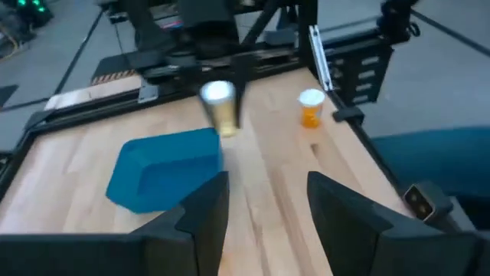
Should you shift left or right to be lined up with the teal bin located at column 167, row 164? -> Left, that's it.
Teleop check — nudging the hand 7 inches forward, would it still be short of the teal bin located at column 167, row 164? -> yes
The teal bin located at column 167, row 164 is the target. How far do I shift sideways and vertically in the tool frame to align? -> Shift 6.6 inches to the left and 6.2 inches down.
